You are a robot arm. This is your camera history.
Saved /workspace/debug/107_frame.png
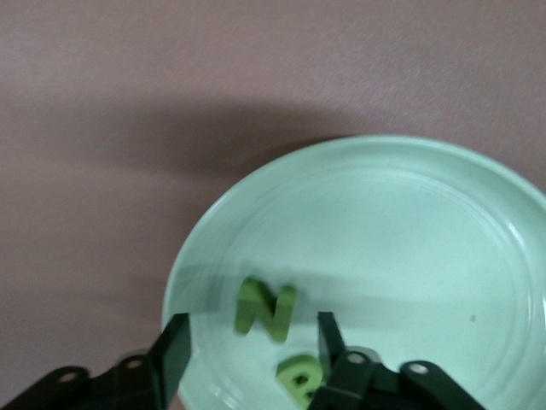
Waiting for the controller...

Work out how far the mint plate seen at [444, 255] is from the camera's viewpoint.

Around 16.4cm.

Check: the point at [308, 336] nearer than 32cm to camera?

yes

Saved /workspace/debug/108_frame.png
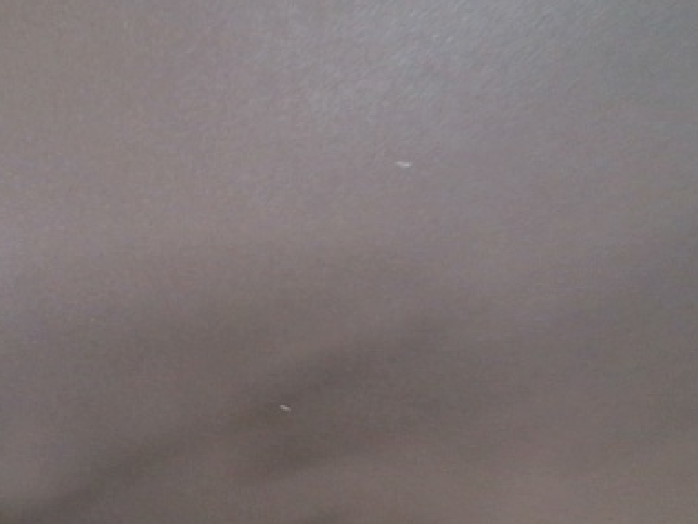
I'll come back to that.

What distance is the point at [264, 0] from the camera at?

I'd say 19.5cm.

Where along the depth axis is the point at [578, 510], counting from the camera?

The point at [578, 510] sits about 21.9cm away.

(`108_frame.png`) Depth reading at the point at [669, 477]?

I'd estimate 22.1cm.

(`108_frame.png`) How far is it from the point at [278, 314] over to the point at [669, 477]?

Roughly 12.9cm.

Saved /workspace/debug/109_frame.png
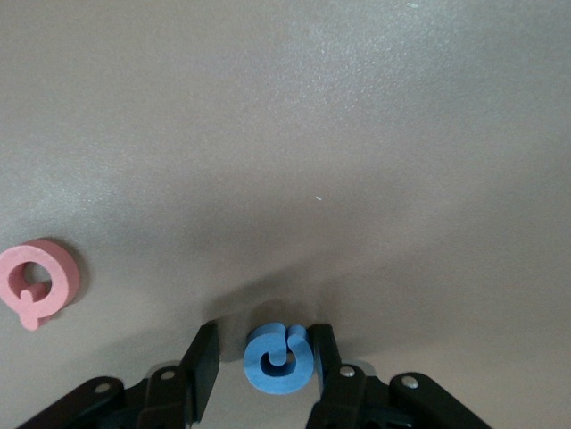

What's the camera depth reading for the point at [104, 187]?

It's about 14.2cm away.

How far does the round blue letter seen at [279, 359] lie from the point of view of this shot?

Close to 14.6cm.

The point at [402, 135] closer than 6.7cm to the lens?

no

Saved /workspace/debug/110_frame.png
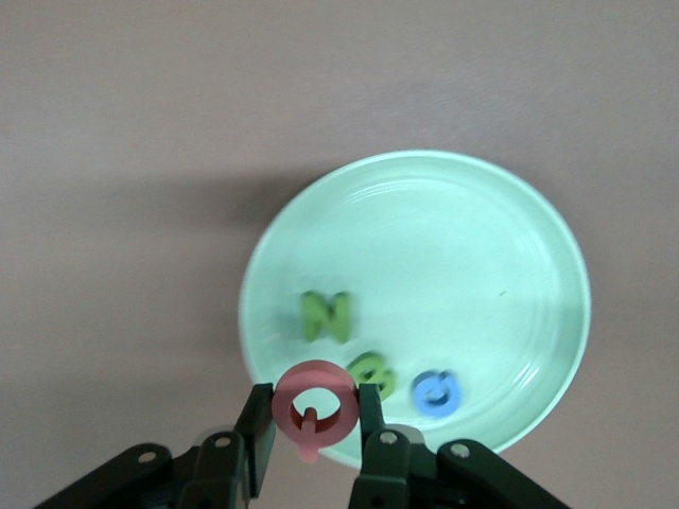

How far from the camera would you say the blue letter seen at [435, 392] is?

26.5cm or so.

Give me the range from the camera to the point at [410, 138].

Roughly 23.5cm from the viewpoint.

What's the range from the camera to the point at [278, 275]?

About 24.7cm from the camera.

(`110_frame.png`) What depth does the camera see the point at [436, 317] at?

25.7cm, roughly.

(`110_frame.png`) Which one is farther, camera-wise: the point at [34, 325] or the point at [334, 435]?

the point at [34, 325]

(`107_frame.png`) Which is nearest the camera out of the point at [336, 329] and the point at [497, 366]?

The point at [336, 329] is closer to the camera.

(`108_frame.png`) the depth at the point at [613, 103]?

About 20.7cm from the camera.

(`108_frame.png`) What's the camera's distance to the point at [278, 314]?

About 20.5cm.

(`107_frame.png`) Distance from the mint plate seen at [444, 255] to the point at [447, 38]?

It's about 10.0cm.

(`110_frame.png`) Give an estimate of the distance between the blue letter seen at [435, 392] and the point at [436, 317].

Somewhere around 5.1cm.

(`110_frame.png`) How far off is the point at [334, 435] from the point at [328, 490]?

The distance is about 17.1cm.

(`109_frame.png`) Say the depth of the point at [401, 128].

Close to 13.4cm.

